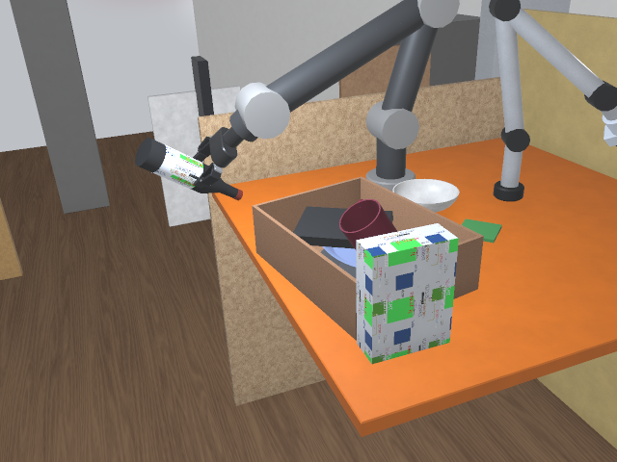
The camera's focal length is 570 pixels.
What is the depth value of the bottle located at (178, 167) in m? 1.41 m
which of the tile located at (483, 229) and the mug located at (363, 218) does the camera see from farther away The tile
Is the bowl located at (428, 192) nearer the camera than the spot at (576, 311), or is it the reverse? The spot at (576, 311)
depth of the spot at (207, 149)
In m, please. 1.47 m
